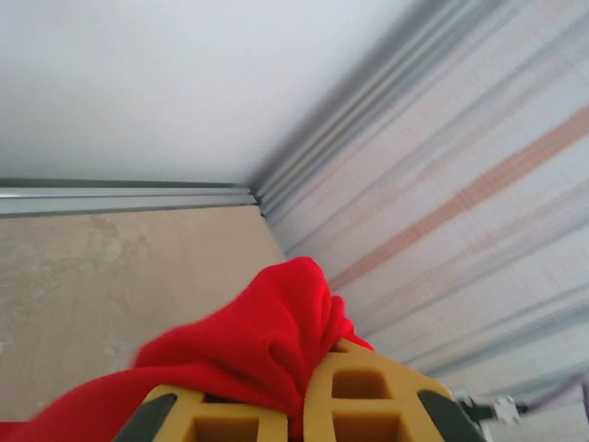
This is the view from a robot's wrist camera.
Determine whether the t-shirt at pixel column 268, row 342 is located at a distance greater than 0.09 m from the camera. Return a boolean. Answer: False
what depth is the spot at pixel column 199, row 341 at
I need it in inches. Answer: Roughly 2.8 in from the viewpoint.
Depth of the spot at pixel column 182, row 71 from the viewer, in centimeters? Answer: Roughly 49.7 cm.
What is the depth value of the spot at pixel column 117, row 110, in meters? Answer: The depth is 0.501 m.
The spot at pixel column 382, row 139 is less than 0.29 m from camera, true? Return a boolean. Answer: False
